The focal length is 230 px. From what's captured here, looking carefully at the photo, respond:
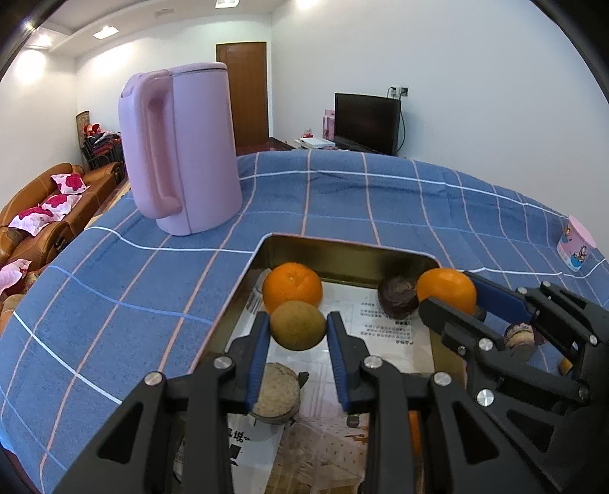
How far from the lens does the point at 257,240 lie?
264mm

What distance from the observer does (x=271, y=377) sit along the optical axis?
0.376 feet

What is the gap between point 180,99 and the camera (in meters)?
0.179

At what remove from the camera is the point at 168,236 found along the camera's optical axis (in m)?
0.279

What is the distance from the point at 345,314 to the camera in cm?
18.5

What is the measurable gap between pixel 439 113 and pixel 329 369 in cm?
158.9

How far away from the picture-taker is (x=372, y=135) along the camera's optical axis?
4.905ft

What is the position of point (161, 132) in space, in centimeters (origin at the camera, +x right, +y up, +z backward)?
(-14.6, 13.7, -19.0)

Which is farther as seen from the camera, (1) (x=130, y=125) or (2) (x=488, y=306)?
(1) (x=130, y=125)

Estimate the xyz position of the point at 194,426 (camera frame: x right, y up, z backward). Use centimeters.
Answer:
(-2.8, -4.6, -4.7)

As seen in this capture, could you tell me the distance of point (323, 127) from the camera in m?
2.100

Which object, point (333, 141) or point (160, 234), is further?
point (333, 141)

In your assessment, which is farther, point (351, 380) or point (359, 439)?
point (359, 439)

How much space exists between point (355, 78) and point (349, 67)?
0.152m

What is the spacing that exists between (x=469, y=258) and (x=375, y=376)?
10.24 inches

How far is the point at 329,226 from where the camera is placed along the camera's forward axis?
28.8cm

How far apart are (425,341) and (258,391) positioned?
145mm
